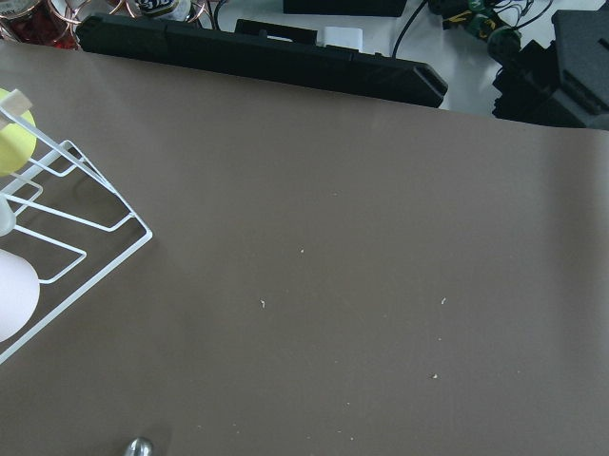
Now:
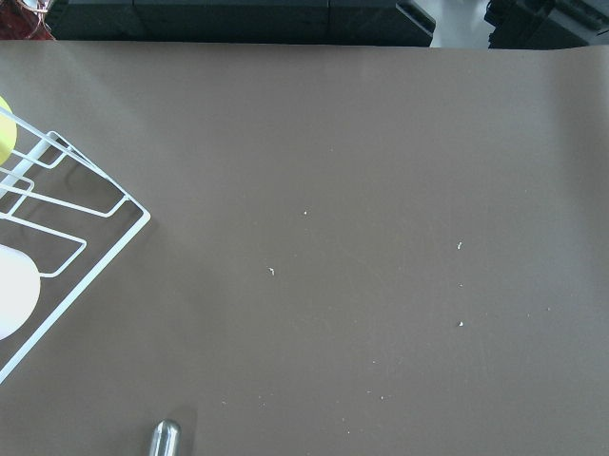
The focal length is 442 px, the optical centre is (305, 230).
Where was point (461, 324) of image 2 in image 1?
[435, 376]
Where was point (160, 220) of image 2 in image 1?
[161, 241]
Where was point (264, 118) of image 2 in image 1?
[273, 154]
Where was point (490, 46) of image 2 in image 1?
[495, 111]
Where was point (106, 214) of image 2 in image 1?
[109, 228]
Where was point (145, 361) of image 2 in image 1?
[128, 376]
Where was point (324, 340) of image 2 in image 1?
[304, 377]
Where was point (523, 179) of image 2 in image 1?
[511, 246]
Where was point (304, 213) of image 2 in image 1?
[301, 251]
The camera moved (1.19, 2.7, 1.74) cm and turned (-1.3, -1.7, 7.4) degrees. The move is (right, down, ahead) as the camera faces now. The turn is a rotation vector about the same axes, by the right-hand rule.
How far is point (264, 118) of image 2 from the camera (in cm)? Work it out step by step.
Match in image 1: (273, 154)
Lens distortion: small
Without the rotation = (273, 154) rotated by (1.3, 1.7, -7.4) degrees = (276, 148)
Parallax in y = 148 - 118 = 30 px
Pixels from centre = 148 - 230 = -82 px
Depth = (focal length * move down - pixels from centre * move ahead) / parallax = (442 * 2.7 - (-82) * 1.74) / 30 = (1193.4 - (-142.68)) / 30 = 1336.08 / 30 = 44.5 cm
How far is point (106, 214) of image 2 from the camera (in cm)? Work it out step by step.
Match in image 1: (109, 228)
Lens distortion: small
Without the rotation = (109, 228) rotated by (1.3, 1.7, -7.4) degrees = (125, 242)
Parallax in y = 242 - 214 = 28 px
Pixels from centre = 242 - 230 = 12 px
Depth = (focal length * move down - pixels from centre * move ahead) / parallax = (442 * 2.7 - 12 * 1.74) / 28 = (1193.4 - 20.88) / 28 = 1172.52 / 28 = 41.9 cm
